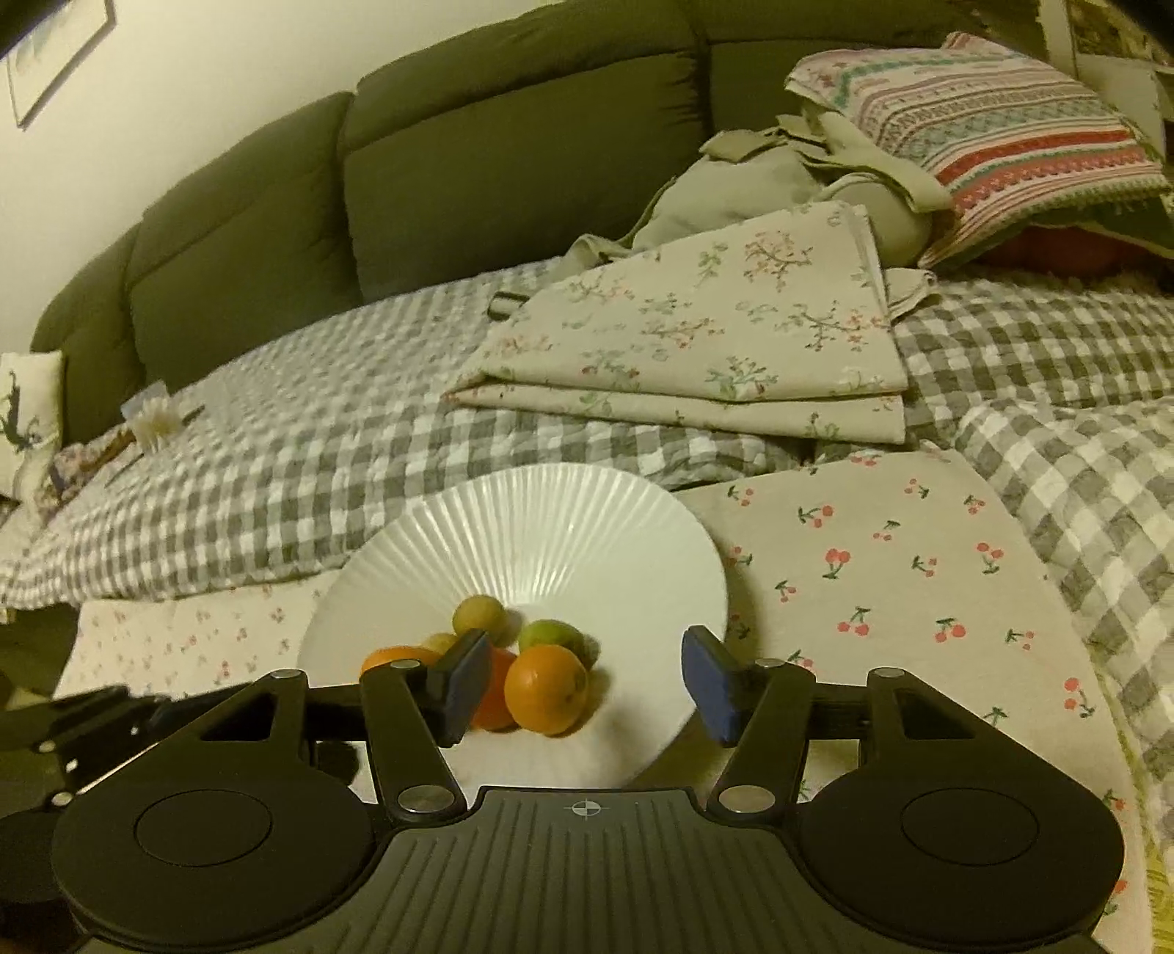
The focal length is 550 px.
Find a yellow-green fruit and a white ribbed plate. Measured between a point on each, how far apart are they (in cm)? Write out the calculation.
Yellow-green fruit: at (478, 610), depth ≈ 26.5 cm
White ribbed plate: at (593, 548), depth ≈ 28.4 cm
Gap in the image plane ≈ 6.4 cm
Depth gap = 28.4 - 26.5 = 1.9 cm
Total distance = √(gap in the image plane² + depth gap²) = √(6.4² + 1.9²) = 6.7 cm
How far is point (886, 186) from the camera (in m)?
0.333
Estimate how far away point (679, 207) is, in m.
0.496
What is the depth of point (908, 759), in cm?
5.9
